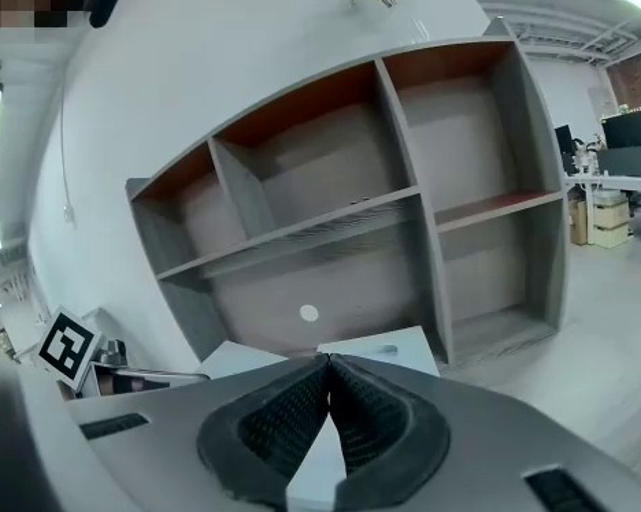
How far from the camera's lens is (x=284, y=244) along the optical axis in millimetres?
473

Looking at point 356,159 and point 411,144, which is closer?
point 411,144

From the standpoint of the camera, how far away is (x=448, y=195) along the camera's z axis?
0.372 metres

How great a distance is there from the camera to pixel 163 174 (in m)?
0.378

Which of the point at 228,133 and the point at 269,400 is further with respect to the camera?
the point at 228,133

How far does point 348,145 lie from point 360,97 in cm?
10.0

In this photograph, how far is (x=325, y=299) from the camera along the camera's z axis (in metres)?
0.503

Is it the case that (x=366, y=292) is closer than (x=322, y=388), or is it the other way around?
(x=322, y=388)

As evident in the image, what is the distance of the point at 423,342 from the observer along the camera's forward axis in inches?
13.77

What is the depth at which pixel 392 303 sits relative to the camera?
1.521 ft

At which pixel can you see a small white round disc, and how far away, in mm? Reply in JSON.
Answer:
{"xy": [308, 312], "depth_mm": 526}

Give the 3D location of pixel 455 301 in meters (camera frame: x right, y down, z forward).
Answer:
(0.317, 0.109, 0.425)

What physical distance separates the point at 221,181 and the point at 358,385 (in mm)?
375

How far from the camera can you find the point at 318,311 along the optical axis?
1.701ft

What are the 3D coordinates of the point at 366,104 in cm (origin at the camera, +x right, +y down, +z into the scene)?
(9.0, -30.9, 36.0)

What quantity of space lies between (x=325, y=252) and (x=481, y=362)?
1.298 ft

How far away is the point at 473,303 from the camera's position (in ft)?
1.359

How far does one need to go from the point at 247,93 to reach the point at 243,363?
660 millimetres
